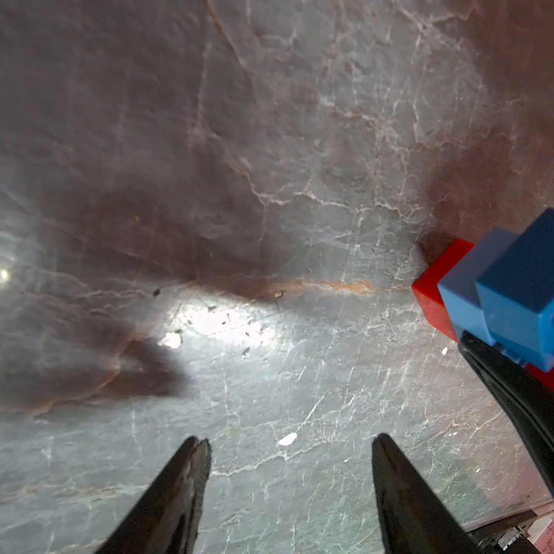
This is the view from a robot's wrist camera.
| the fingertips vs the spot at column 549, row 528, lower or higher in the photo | higher |
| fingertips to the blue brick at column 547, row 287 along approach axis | 1.0 cm |
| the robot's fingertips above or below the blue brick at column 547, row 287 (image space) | below |
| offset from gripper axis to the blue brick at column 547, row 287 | 6.8 cm right; 4.8 cm up |
